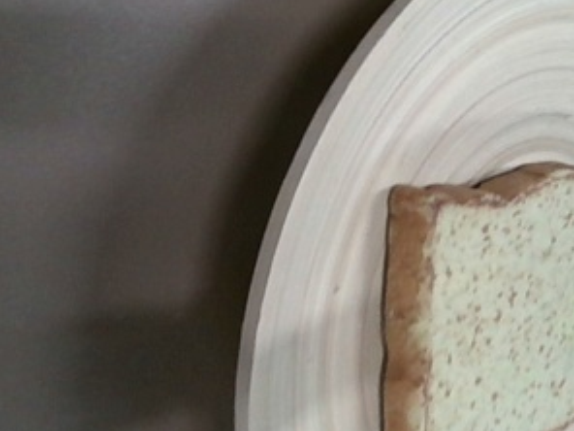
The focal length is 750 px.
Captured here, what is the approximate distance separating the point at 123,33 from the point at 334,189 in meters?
0.07

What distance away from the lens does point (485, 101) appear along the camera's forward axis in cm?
25.6

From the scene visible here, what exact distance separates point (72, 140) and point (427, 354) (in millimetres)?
126

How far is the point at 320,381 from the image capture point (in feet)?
0.75

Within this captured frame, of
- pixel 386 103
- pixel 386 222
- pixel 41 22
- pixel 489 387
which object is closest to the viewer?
pixel 41 22

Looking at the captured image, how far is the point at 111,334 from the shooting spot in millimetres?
221

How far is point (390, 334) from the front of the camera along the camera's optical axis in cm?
24.5

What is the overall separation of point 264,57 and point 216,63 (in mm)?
17

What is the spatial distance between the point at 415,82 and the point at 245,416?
107mm

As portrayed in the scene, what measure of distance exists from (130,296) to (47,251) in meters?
0.03

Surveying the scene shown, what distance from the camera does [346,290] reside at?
0.23 m

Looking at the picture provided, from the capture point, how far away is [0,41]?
18.9cm

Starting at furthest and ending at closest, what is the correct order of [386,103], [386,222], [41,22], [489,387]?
[489,387] > [386,222] > [386,103] > [41,22]

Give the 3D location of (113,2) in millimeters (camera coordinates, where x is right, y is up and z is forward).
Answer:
(-45, 56, 202)

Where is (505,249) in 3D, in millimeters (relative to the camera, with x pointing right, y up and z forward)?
(76, -12, 255)

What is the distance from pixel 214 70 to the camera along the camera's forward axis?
0.22 m

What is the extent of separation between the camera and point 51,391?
0.21m

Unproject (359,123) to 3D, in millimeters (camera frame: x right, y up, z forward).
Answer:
(20, 25, 206)

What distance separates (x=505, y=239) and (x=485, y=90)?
52 mm

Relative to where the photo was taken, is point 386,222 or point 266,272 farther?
point 386,222

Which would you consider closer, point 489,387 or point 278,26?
point 278,26

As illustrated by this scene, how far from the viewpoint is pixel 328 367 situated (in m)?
0.23

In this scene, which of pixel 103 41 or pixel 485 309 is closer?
pixel 103 41
